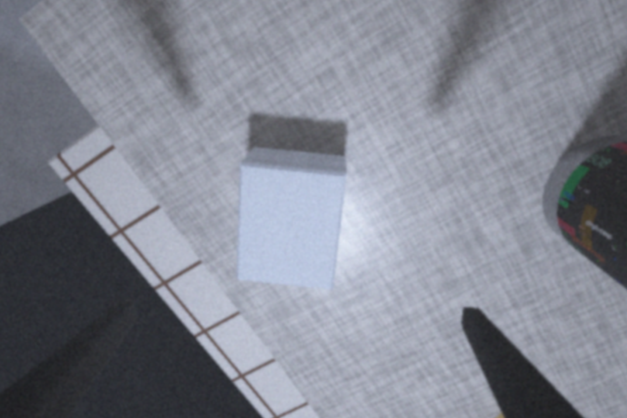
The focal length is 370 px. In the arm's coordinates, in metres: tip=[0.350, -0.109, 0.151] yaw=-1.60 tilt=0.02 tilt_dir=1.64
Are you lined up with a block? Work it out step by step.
Block: at (289, 217)
Going straight down, the gripper lands at: (310, 227)
Gap right in the picture ~ -0.010 m
Gap up in the picture ~ 0.006 m
Picture right, in the arm's axes = (cos(yaw), sin(yaw)) = (cos(-1.60), sin(-1.60)) = (-0.029, -1.000)
Picture up, in the arm's axes = (-sin(yaw), cos(yaw)) = (1.000, -0.029)
Move = gap right * picture right + gap up * picture up = -0.010 * (-0.029, -1.000) + 0.006 * (1.000, -0.029) = (0.006, 0.010) m
New position = tip + move = (0.350, -0.109) + (0.006, 0.010) = (0.356, -0.099) m
Length of the move = sqrt(0.006**2 + 0.010**2) = 0.012 m
Lined up (within 0.02 m)? 0.012 < 0.02, so yes
